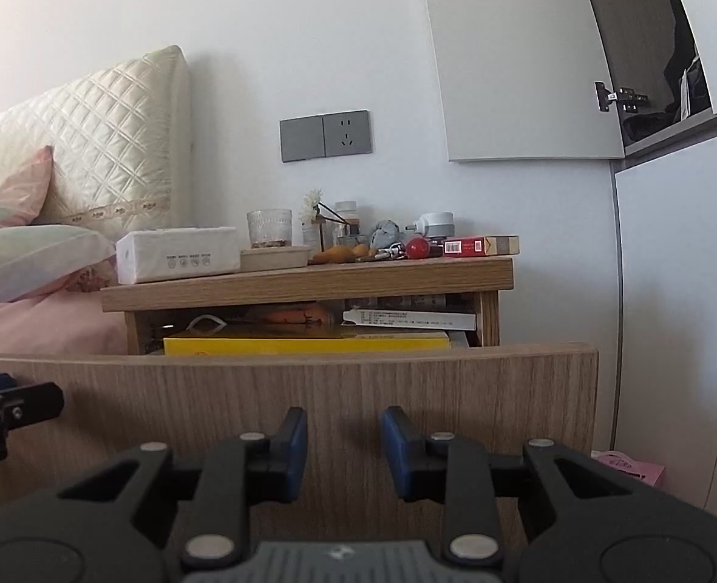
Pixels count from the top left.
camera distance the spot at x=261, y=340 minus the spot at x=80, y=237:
-15.0 cm.
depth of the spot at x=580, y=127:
74.4 cm.
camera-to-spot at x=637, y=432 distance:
69.4 cm.
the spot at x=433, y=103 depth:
80.2 cm.
